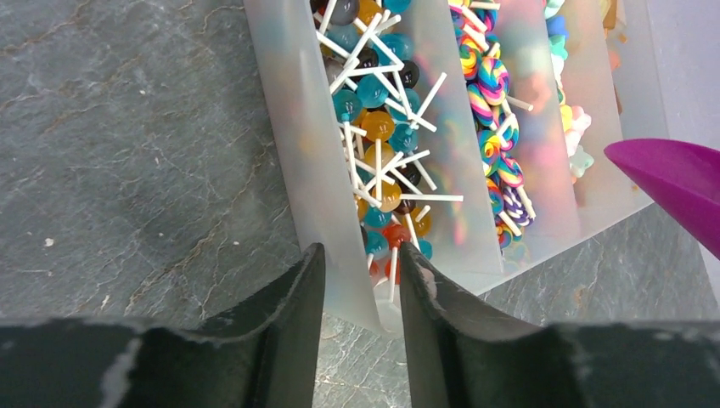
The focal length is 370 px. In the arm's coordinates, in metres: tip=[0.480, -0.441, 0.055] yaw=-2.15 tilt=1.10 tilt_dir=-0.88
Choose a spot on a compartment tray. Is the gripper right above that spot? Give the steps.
Compartment tray: pixel (298, 144)
Spot straight below the gripper: (322, 252)
Offset right in the picture ~ -0.023 m
Offset up in the picture ~ 0.043 m
Picture right, in the arm's axes = (cos(yaw), sin(yaw)) = (cos(-2.15), sin(-2.15)) = (-0.547, -0.837)
Picture up, in the arm's axes = (-sin(yaw), cos(yaw)) = (0.837, -0.547)
Move = offset right * picture right + offset up * picture up = -0.023 * (-0.547, -0.837) + 0.043 * (0.837, -0.547) = (0.049, -0.004) m
Goal = tip + move = (0.480, -0.441) + (0.049, -0.004) = (0.529, -0.445) m
Length of the move = sqrt(0.049**2 + (-0.004)**2) = 0.049 m
Lined up (within 0.02 m)? 0.049 >= 0.02, so no
